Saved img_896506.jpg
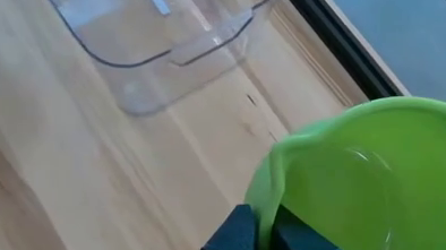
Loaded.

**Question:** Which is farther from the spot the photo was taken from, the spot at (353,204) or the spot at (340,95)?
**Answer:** spot at (340,95)

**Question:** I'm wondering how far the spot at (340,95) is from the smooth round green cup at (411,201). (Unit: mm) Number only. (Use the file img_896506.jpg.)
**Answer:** 257

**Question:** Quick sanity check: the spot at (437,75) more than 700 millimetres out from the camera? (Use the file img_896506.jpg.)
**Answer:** Yep

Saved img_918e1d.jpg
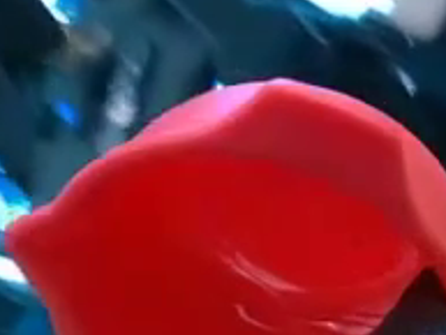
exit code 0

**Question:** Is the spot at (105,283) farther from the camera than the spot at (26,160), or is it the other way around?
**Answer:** spot at (26,160)

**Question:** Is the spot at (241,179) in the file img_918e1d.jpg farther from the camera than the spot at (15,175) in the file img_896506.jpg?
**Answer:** Nope

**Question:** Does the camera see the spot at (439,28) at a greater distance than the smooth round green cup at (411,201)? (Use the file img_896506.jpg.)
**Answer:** Yep

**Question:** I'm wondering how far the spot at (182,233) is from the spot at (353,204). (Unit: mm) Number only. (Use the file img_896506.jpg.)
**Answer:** 202

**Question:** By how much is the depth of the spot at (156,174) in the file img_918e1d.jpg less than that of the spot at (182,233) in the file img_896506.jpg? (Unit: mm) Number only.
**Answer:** 188

